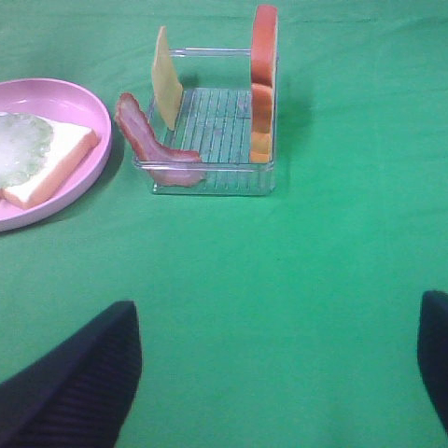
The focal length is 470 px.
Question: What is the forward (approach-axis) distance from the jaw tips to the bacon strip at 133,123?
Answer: About 336 millimeters along the axis.

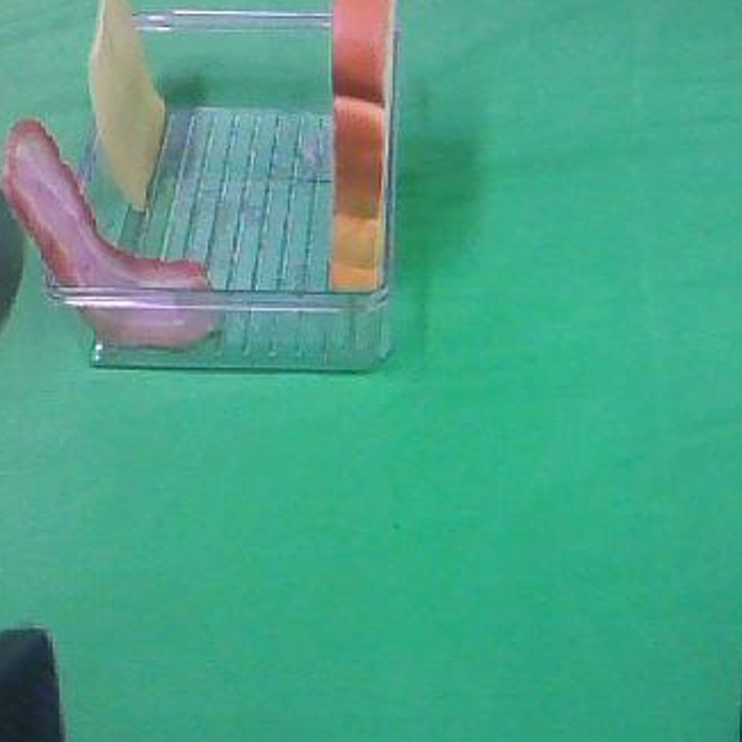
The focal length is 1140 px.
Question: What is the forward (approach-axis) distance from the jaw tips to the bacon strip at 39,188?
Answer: About 332 millimeters along the axis.

